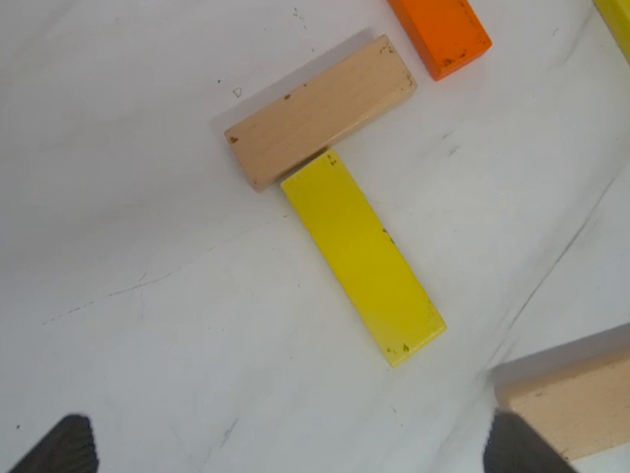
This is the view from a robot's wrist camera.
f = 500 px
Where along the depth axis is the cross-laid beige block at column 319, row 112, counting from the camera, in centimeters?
Depth: 22.6 centimeters.

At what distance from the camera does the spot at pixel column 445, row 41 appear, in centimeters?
22.8 centimeters from the camera.

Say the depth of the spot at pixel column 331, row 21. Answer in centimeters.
About 24.2 centimeters from the camera.

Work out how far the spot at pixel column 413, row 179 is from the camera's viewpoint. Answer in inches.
It's 9.4 inches away.

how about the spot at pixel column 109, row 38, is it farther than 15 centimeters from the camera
yes

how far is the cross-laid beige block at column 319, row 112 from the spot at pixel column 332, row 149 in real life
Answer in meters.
Approximately 0.020 meters.

